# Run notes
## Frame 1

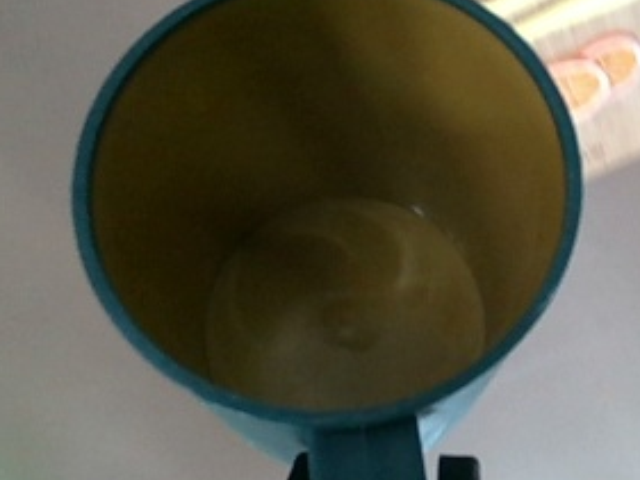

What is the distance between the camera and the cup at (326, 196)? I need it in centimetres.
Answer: 19.2 cm.
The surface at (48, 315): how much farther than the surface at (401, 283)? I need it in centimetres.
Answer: 53.4 cm.
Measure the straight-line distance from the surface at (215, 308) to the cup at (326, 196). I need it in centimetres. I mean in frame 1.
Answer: 3.3 cm.
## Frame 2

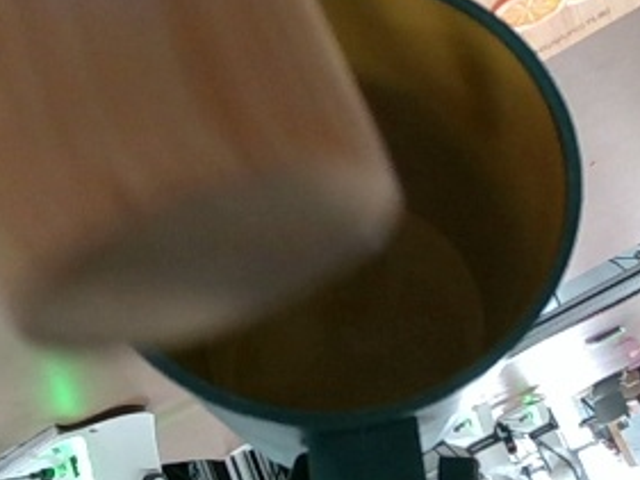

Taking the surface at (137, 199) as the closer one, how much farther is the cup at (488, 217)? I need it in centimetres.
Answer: 5.2 cm.
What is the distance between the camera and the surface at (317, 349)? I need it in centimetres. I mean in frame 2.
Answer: 17.7 cm.
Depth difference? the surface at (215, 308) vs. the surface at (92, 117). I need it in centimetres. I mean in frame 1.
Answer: 5.0 cm.
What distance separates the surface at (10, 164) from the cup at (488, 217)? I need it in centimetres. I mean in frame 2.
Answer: 8.5 cm.
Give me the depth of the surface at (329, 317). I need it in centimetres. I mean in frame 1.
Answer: 18.3 cm.
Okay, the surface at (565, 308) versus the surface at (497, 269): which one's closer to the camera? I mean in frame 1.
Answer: The surface at (497, 269).
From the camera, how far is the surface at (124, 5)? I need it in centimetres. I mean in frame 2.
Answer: 13.1 cm.
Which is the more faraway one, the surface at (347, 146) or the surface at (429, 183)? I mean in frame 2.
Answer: The surface at (429, 183).
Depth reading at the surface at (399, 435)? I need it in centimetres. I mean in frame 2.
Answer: 12.5 cm.
